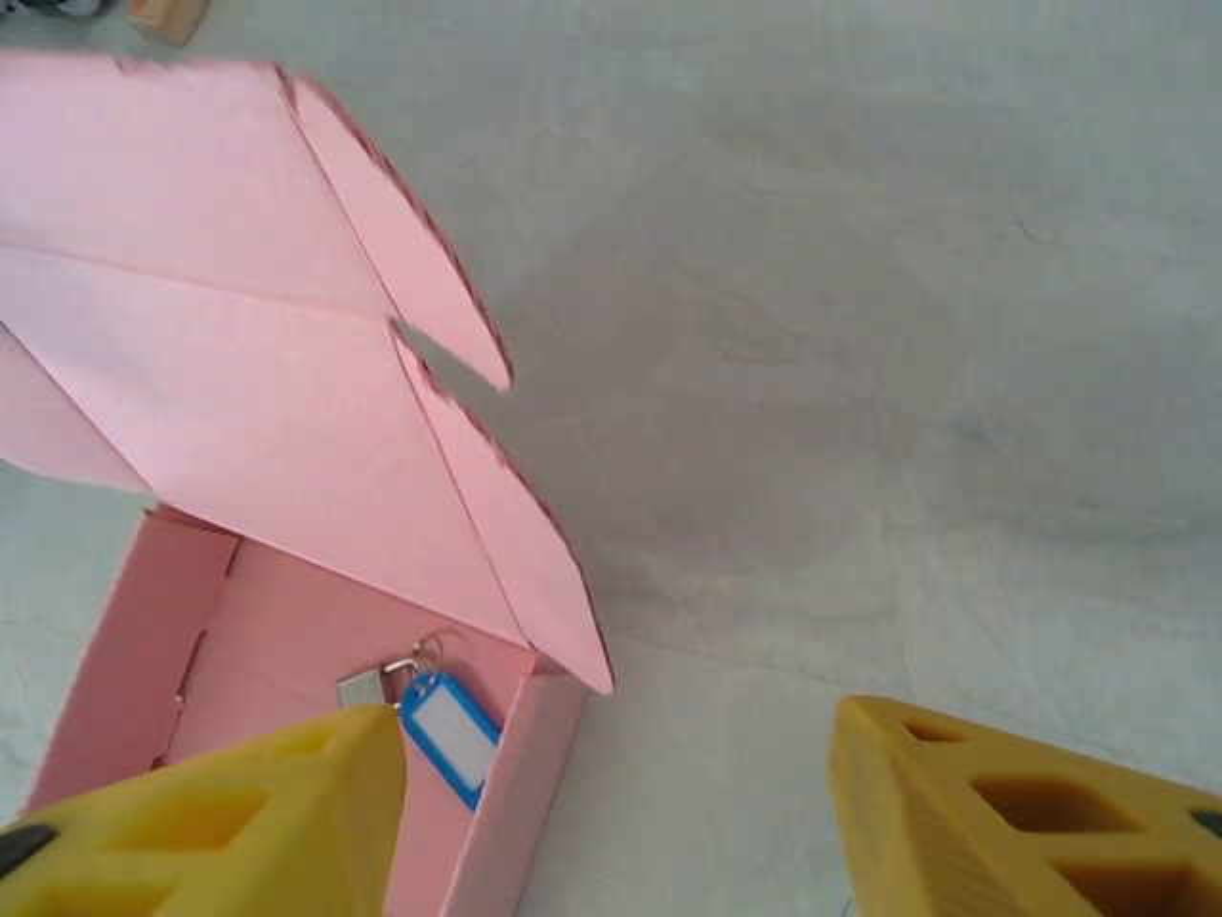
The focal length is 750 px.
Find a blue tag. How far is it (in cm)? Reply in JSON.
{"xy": [443, 721], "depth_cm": 22.9}
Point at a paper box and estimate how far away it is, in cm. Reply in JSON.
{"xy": [218, 258], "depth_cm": 12.3}
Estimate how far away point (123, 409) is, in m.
0.197
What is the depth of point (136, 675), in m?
0.250
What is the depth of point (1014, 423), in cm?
20.0
